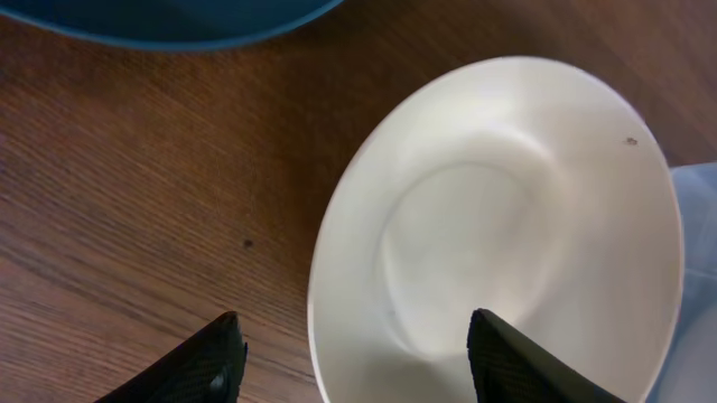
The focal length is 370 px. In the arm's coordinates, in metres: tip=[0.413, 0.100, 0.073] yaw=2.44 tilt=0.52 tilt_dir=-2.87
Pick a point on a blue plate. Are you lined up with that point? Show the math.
Blue plate: pixel (168, 22)
Going straight down, the gripper lands at: (316, 281)
Offset right in the picture ≈ -0.058 m
Offset up in the picture ≈ 0.108 m
Picture right, in the arm's axes = (cos(yaw), sin(yaw)) = (cos(2.44), sin(2.44)) = (-0.764, 0.645)
Picture up, in the arm's axes = (-sin(yaw), cos(yaw)) = (-0.645, -0.764)
Move = offset right × picture right + offset up × picture up = -0.058 × (-0.764, 0.645) + 0.108 × (-0.645, -0.764) = (-0.025, -0.120) m
Goal = tip + move = (0.413, 0.100) + (-0.025, -0.120) = (0.388, -0.020) m
Length of the move = √((-0.025)² + (-0.120)²) = 0.123 m
Lined up (within 0.02 m)? 0.123 ≥ 0.02, so no
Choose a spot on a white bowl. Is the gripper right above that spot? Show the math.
White bowl: pixel (505, 224)
Going straight down, the gripper lands at: (316, 281)
Offset right in the picture ≈ 0.120 m
Offset up in the picture ≈ 0.018 m
Picture right, in the arm's axes = (cos(yaw), sin(yaw)) = (cos(2.44), sin(2.44)) = (-0.764, 0.645)
Picture up, in the arm's axes = (-sin(yaw), cos(yaw)) = (-0.645, -0.764)
Move = offset right × picture right + offset up × picture up = 0.120 × (-0.764, 0.645) + 0.018 × (-0.645, -0.764) = (-0.103, 0.064) m
Goal = tip + move = (0.413, 0.100) + (-0.103, 0.064) = (0.310, 0.164) m
Length of the move = √((-0.103)² + 0.064²) = 0.121 m
Lined up (within 0.02 m)? 0.121 ≥ 0.02, so no
